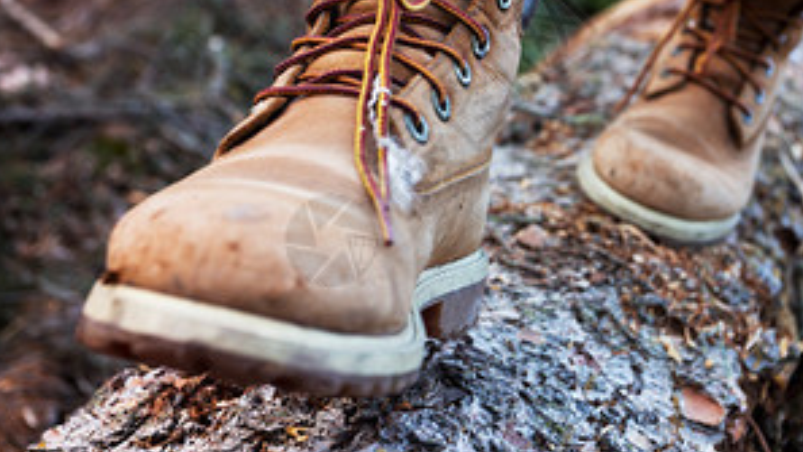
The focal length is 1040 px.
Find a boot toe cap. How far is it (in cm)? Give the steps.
Position in the image: (260, 253)
Endpoints: (117, 226), (393, 277)
Size in the image = √((393 - 117)² + (277 - 226)²) = 281 px
Real size ≈ 9.7 cm
Depth = focal length × real size / size in the image = 1040 × 9.7 / 281 = 35.9 cm
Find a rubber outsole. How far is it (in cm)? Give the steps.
Position in the image: (279, 339)
Endpoints: (79, 339), (474, 318)
Size in the image = √((474 - 79)² + (339 - 318)²) = 396 px
Real size ≈ 13.0 cm
Depth = focal length × real size / size in the image = 1040 × 13.0 / 396 = 34.1 cm
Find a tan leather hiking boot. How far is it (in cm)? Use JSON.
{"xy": [344, 161], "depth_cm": 39.5}
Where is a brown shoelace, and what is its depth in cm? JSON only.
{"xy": [382, 47], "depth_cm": 41.9}
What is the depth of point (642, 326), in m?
0.512
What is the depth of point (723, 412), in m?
0.473
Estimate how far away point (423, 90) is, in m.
0.428
